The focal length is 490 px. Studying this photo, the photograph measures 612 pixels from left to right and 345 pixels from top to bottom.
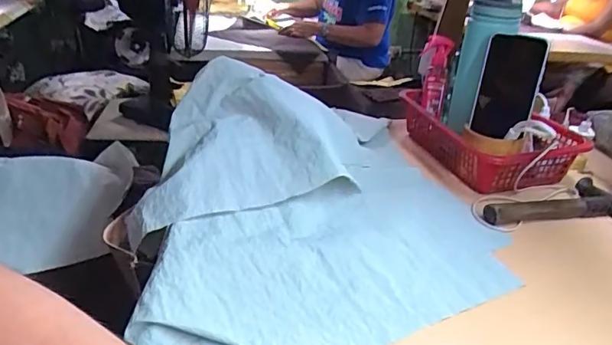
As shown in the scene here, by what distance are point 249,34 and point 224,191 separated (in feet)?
3.637

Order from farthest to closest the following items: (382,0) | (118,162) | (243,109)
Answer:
1. (382,0)
2. (118,162)
3. (243,109)

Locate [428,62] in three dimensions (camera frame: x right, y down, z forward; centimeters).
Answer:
(20.4, -18.4, 82.3)

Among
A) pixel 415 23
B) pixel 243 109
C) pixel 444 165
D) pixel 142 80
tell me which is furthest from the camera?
pixel 415 23

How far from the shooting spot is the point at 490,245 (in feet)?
1.843

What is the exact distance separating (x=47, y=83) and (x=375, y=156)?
1503 millimetres

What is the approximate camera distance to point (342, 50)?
1683mm

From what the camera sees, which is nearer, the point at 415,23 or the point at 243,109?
the point at 243,109

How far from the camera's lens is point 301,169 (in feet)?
1.910

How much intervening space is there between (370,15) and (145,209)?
1.360 m

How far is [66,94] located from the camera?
5.560ft

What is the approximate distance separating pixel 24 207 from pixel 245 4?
1.311 m

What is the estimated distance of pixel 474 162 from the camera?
0.659m

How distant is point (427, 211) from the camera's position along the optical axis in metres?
0.607

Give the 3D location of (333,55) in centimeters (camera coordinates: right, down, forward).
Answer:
(9.5, -40.9, 172.1)

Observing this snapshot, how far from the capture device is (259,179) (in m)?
0.581

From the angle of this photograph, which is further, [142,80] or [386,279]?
[142,80]

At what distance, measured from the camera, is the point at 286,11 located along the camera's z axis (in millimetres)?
1739

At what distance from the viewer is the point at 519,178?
652 millimetres

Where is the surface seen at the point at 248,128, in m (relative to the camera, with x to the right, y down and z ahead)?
(-0.075, -0.057, 0.637)

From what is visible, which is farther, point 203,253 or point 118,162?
point 118,162

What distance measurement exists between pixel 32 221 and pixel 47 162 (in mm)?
108

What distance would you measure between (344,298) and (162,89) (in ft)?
3.808
